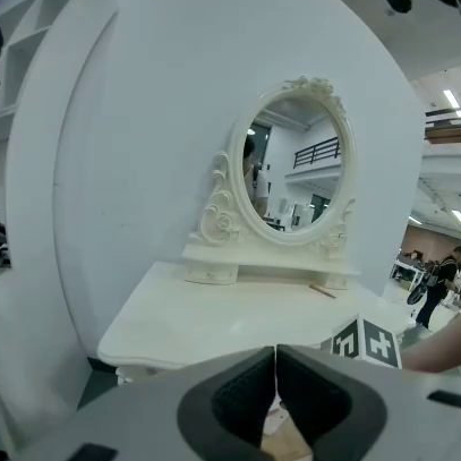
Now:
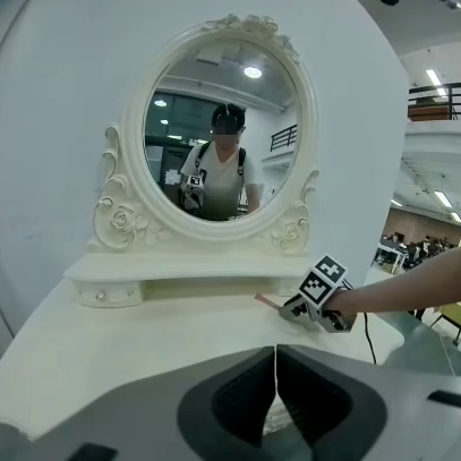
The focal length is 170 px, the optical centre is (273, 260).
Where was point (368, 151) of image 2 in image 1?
[390, 182]
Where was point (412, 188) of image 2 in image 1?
[431, 206]
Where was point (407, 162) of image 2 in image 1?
[425, 181]
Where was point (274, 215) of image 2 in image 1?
[323, 230]
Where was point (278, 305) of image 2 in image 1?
[328, 292]
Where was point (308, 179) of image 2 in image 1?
[347, 205]
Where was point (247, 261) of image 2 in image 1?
[304, 260]
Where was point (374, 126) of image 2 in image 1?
[395, 162]
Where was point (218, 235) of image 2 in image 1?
[286, 240]
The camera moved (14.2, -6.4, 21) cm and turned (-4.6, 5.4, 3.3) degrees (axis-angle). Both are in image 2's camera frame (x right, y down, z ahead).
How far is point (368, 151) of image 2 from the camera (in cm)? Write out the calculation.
In image 1: (390, 182)
Lens distortion: too large to triangulate
Depth by eye ≈ 62.2 cm
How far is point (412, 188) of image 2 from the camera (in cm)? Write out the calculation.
In image 1: (431, 206)
Lens distortion: too large to triangulate
Depth by eye ≈ 339.0 cm
